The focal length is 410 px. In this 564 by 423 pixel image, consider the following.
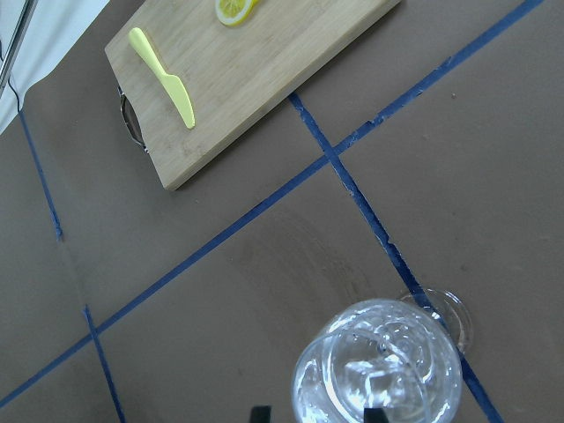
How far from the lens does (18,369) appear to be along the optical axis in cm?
62.6

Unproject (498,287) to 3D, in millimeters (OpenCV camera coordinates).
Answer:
(174, 63, 329)

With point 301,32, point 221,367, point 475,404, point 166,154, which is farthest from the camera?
point 166,154

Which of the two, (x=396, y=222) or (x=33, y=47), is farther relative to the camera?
(x=33, y=47)

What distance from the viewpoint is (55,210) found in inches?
24.05

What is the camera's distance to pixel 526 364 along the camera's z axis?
0.316 meters

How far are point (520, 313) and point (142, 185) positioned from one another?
0.439 m

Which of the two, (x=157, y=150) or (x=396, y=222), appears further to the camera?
(x=157, y=150)

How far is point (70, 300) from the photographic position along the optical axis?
22.76 inches

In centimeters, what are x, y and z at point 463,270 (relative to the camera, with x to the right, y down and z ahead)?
(15.1, 5.1, 34.3)

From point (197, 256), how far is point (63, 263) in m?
0.250

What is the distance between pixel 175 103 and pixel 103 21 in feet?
0.749

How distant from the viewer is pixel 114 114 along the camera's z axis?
565mm

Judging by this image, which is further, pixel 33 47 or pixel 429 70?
pixel 33 47

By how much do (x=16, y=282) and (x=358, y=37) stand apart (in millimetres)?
623

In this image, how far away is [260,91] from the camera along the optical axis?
43.3cm

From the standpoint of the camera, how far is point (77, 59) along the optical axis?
61.5cm

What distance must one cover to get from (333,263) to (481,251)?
0.430 ft

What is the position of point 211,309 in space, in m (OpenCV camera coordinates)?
(-0.082, 0.113, 0.462)

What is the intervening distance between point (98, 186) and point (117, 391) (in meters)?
0.274

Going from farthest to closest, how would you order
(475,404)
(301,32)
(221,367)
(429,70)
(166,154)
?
(166,154) > (221,367) > (301,32) > (429,70) > (475,404)

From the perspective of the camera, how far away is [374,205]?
38.3 cm

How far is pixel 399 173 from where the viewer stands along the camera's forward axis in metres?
0.374
